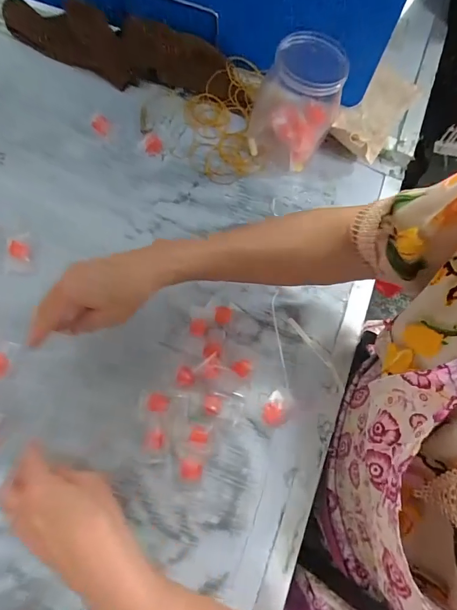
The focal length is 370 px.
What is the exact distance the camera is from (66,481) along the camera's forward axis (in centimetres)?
29.2

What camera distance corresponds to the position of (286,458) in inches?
15.62

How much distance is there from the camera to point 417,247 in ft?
0.910

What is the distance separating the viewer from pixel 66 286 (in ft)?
1.047

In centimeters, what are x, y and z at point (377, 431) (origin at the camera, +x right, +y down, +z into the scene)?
(11.6, 9.9, 29.1)

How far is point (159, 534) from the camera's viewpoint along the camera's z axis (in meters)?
0.368

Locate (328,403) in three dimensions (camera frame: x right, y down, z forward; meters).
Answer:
(0.112, 0.110, 0.416)

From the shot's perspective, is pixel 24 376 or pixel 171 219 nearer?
pixel 24 376

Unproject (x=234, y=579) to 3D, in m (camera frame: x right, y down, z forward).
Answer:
(0.006, 0.263, 0.357)

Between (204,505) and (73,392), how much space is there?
0.605 feet

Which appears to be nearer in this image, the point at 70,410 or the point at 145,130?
the point at 70,410

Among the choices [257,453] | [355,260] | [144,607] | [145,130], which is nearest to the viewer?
[144,607]

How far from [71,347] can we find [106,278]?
14.1 cm

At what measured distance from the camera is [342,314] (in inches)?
18.01

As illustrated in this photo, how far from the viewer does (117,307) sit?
1.076 ft

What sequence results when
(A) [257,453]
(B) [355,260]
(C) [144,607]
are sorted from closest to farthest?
(C) [144,607]
(B) [355,260]
(A) [257,453]

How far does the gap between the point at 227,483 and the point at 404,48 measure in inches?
28.24

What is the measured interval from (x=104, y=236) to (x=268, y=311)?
0.224 meters

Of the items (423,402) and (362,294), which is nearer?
(423,402)

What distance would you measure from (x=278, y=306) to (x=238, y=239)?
137 millimetres

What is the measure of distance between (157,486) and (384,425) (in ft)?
0.767

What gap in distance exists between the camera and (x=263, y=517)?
37.7 centimetres

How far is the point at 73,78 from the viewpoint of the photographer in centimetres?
52.5
